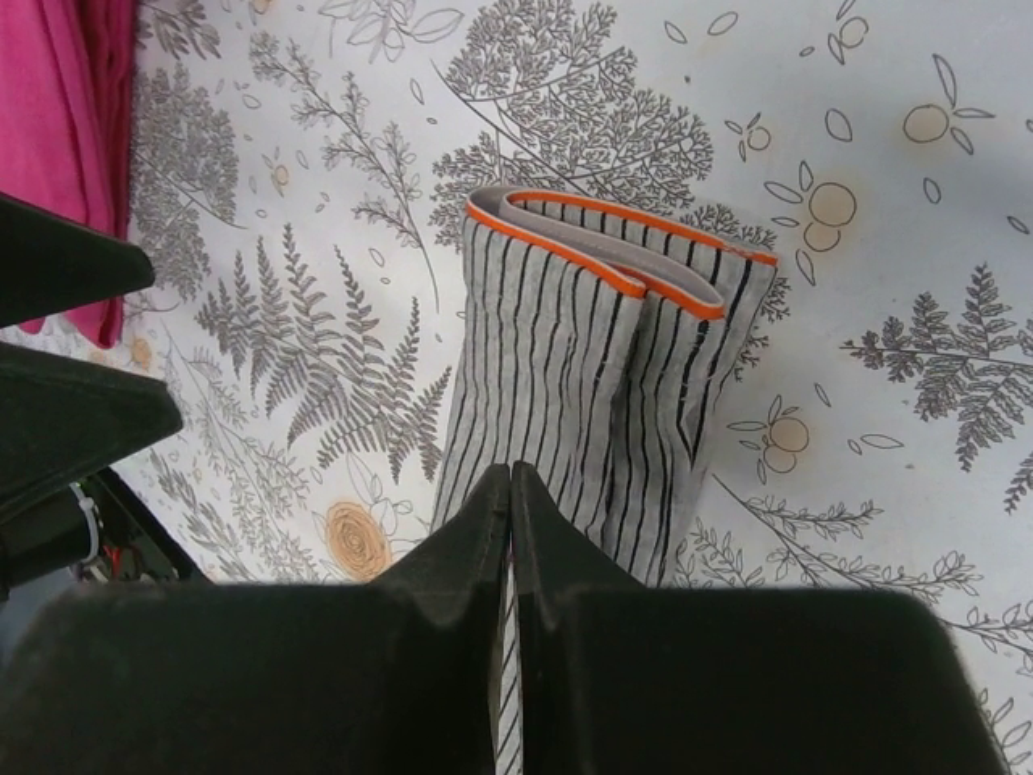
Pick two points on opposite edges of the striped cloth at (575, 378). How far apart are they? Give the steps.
Real size ≈ 8.1 cm
Endpoints: (463, 348), (712, 416)
Apparent size = √((712 - 463)² + (416 - 348)²) = 258 px
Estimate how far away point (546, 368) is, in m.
0.178
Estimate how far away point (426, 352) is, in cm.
23.4
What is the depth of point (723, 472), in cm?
18.4
